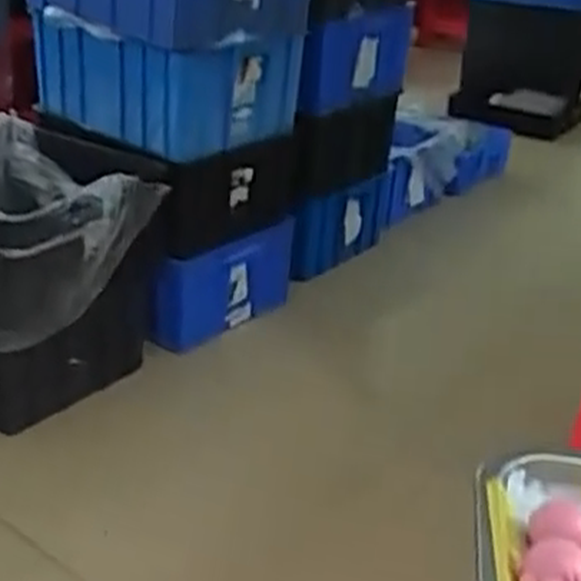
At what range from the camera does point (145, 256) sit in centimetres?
174.1

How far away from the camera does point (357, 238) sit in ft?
8.273

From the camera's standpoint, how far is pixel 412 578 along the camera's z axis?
189.2 centimetres

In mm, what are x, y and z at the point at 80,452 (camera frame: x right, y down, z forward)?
(-487, 378, 2095)

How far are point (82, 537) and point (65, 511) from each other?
0.073 meters

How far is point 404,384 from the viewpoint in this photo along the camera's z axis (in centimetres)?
203.9

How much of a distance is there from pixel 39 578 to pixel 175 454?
657 millimetres

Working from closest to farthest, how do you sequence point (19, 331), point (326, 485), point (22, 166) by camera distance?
1. point (19, 331)
2. point (22, 166)
3. point (326, 485)

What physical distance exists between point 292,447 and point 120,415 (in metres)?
0.405

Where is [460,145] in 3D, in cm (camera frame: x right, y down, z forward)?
(50.0, -43.0, 275.9)

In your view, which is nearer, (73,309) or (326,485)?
(73,309)

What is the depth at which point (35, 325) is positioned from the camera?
62.80 inches

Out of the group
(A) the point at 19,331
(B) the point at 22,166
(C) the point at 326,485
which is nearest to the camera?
(A) the point at 19,331

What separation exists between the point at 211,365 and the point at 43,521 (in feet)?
1.726

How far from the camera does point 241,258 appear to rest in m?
2.018

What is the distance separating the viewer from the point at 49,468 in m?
2.082

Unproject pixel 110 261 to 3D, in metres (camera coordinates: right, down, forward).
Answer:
(-0.320, -0.052, 1.614)

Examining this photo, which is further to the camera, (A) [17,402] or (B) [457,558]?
(B) [457,558]

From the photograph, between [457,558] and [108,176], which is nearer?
[108,176]

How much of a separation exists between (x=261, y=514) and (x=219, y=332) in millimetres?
425

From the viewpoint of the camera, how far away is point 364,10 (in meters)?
2.016

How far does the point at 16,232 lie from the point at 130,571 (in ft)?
2.950

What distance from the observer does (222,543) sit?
2.022 meters
